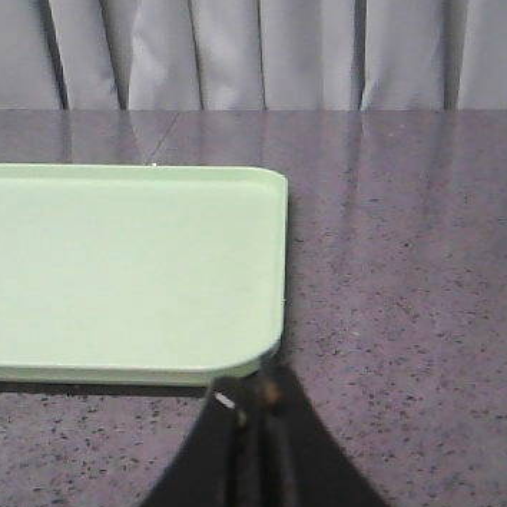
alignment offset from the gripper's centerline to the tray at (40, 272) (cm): 11.3 left, 8.2 down
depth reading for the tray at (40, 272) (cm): 37.9
